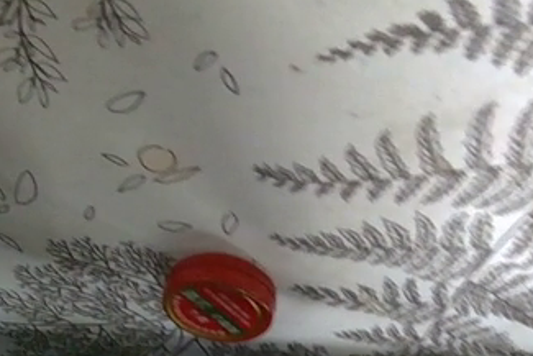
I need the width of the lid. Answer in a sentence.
The breadth of the lid is about 2.5 cm.

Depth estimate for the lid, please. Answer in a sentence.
The range from the camera to the lid is 15.7 cm.

